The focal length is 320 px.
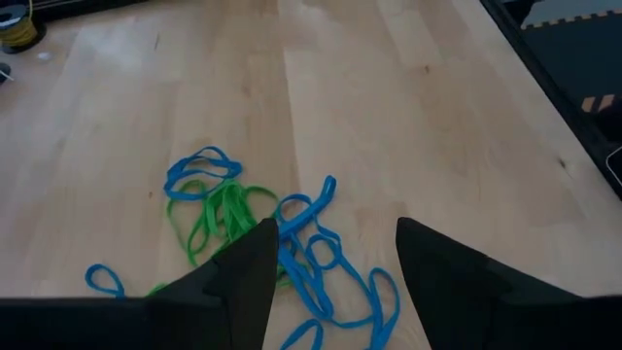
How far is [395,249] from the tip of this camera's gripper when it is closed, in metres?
0.150

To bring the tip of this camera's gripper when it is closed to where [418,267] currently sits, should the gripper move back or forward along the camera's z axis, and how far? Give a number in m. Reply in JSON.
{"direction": "back", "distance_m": 0.020}

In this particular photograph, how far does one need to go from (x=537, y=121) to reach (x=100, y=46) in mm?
544

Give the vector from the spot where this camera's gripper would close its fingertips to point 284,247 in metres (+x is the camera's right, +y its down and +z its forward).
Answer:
(-0.033, 0.036, 0.140)

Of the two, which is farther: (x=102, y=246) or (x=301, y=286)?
(x=102, y=246)

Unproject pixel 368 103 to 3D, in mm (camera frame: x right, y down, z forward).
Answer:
(57, -76, 322)

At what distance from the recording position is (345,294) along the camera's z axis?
0.233 metres

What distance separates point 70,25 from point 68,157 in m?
0.274

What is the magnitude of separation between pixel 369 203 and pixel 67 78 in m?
0.428

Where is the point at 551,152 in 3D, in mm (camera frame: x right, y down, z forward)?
(207, -22, 270)

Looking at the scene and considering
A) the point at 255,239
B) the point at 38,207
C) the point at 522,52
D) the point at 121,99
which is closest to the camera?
the point at 255,239

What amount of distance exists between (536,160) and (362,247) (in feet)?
0.554

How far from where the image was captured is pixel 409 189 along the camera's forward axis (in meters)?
0.269

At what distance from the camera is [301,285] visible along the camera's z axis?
23.6cm

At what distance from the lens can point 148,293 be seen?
0.252 metres

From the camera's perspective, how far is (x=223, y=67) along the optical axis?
38.1cm

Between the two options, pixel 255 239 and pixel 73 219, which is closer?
pixel 255 239

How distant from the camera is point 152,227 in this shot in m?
0.282

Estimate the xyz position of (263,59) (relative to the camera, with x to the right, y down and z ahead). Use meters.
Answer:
(-0.059, -0.142, 0.377)

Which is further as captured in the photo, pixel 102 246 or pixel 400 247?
pixel 102 246

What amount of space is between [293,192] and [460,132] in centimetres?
16.5

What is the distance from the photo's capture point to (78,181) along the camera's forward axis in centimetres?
32.0

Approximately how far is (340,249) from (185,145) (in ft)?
0.638

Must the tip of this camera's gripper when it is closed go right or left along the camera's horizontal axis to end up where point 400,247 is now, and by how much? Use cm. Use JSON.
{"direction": "right", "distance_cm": 1.9}

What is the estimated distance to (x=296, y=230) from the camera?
0.258 meters

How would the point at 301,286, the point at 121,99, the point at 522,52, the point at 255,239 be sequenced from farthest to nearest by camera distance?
the point at 121,99
the point at 522,52
the point at 301,286
the point at 255,239

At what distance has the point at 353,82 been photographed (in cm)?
34.0
